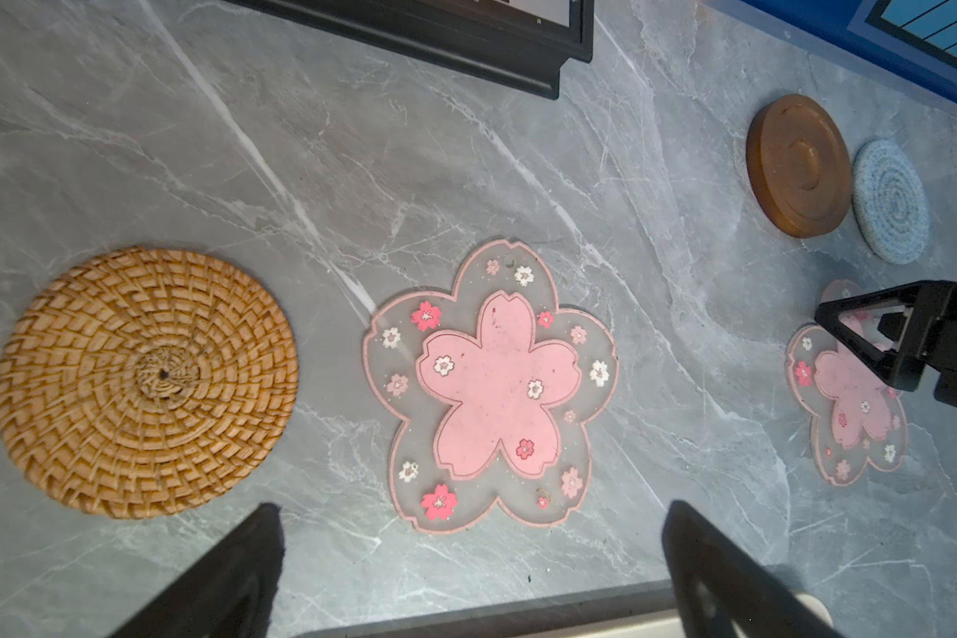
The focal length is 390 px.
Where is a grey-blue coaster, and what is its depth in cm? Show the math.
Pixel: (890, 202)
Opposite edges: (871, 141), (907, 263)
Size in the image = √((907 - 871)² + (263 - 141)²) = 127 px
Actual size ≈ 10.9 cm
Depth = focal length · actual size / size in the image = 390 · 10.9 / 127 = 33.5 cm
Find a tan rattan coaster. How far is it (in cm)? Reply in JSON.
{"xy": [147, 385], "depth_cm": 17.0}
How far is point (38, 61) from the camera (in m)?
0.170
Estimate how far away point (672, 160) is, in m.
0.283
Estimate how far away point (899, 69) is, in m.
0.420
